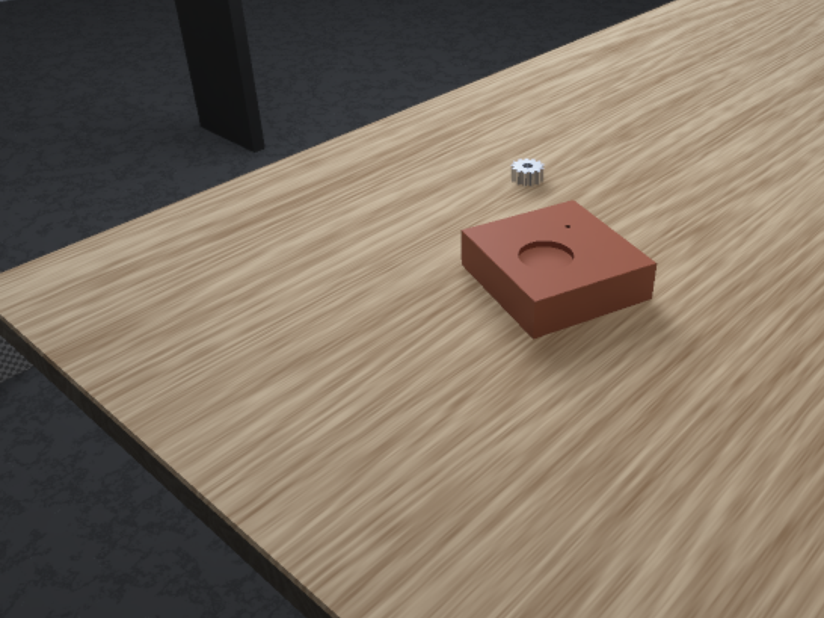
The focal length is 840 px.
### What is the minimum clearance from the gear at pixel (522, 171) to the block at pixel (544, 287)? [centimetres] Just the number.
9.6

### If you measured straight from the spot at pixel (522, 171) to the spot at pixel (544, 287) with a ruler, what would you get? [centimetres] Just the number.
23.4

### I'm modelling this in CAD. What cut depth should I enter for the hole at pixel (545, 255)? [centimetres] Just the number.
0.6

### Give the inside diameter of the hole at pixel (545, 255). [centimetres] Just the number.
4.4

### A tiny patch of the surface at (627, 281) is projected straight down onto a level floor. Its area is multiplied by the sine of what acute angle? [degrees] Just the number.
1

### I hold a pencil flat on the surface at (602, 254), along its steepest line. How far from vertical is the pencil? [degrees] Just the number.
90

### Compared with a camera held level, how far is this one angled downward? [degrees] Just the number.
36

